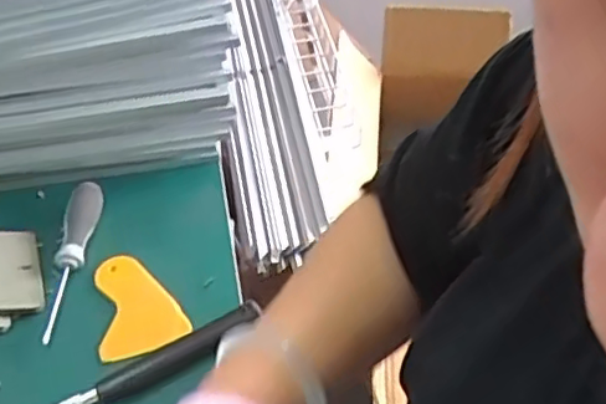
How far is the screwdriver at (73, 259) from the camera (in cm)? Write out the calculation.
Opposite edges: (94, 182), (41, 343)
Real size across the line of sight: about 14.7 cm
Size in the image = sqrt((94 - 41)^2 + (343 - 182)^2) = 169 px
Focal length: about 730 px
Depth = focal length * real size / size in the image = 730 * 14.7 / 169 = 63.5 cm
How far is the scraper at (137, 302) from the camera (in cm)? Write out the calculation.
Opposite edges: (121, 254), (121, 360)
Real size across the line of sight: about 8.9 cm
Size in the image = 360 - 254 = 106 px
Depth = focal length * real size / size in the image = 730 * 8.9 / 106 = 61.3 cm
